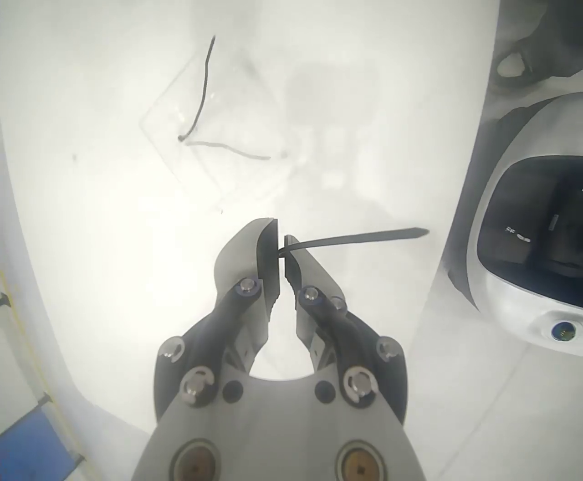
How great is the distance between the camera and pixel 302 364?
0.25 meters

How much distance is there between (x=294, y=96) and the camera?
173mm

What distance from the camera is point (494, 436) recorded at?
0.86m

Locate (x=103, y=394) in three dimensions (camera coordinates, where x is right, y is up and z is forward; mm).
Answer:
(-369, -317, 415)

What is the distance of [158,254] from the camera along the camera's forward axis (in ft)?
0.86

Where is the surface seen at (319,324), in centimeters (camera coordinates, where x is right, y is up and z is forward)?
(1.3, -3.1, 8.1)

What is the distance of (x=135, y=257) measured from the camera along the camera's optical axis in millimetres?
274

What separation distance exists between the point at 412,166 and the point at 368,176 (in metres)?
0.03

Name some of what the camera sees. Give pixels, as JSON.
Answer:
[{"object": "black zip tie", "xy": [355, 238]}, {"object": "clear plastic bag", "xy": [205, 135]}]

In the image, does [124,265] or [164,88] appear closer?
[164,88]

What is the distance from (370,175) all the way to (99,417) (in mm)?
3195

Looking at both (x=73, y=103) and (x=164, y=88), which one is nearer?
(x=164, y=88)

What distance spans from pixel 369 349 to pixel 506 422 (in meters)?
1.45

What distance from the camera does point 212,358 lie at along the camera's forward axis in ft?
0.22

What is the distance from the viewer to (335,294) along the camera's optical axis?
9.4cm

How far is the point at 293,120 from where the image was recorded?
17.9 cm

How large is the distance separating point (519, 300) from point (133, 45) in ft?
2.61

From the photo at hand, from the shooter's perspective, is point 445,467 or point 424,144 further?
point 445,467
